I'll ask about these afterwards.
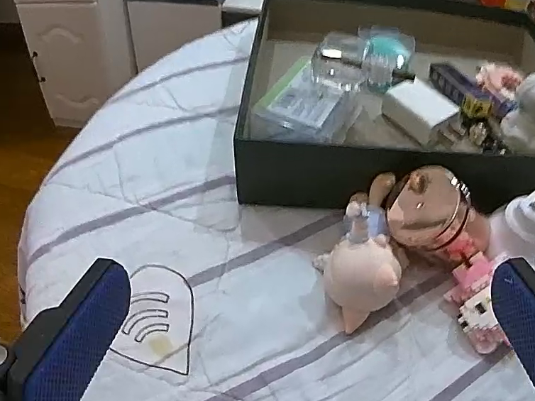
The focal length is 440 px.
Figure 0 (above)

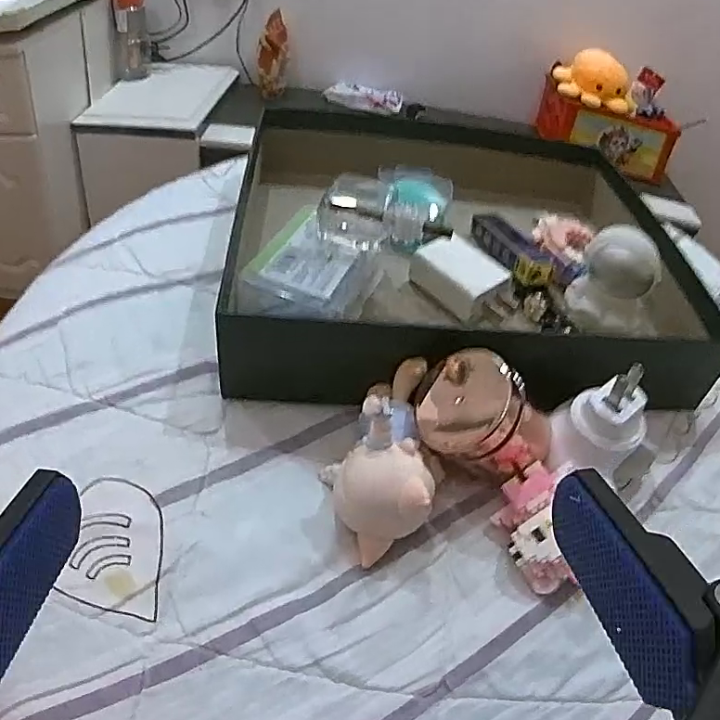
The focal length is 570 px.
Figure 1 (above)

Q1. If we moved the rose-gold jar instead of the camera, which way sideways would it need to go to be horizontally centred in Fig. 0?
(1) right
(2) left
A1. 2

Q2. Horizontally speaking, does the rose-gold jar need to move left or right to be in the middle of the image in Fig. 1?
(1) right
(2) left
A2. 2

